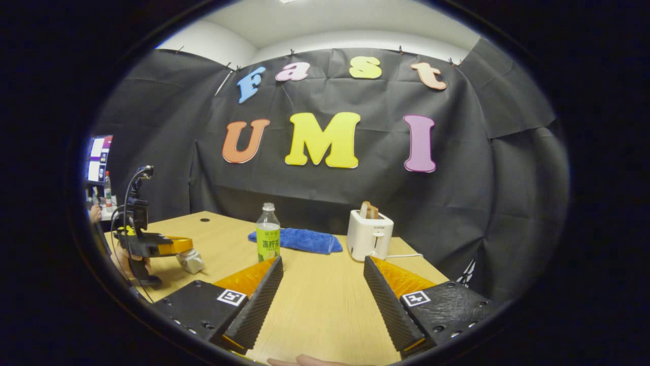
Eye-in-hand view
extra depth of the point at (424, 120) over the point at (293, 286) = 269 millimetres
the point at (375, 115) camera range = 660 millimetres
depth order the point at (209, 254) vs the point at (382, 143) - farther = The point at (382, 143)
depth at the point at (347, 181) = 681 millimetres
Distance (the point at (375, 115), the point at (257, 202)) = 741 millimetres
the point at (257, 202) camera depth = 767 millimetres
